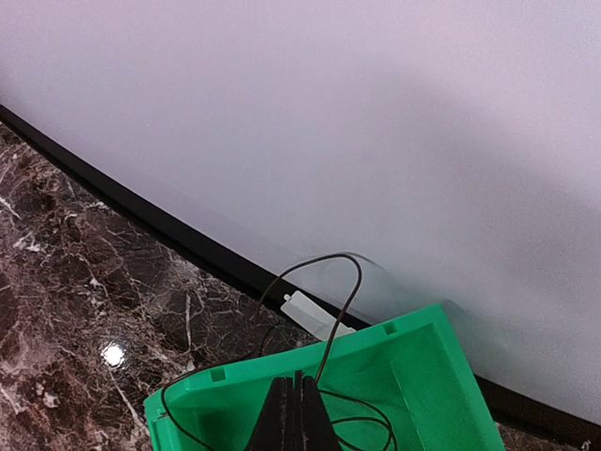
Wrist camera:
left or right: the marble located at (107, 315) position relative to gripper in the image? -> Left
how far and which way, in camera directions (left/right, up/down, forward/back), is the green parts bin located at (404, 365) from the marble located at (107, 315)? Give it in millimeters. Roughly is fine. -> Right by 226mm, down by 22mm and back by 31mm
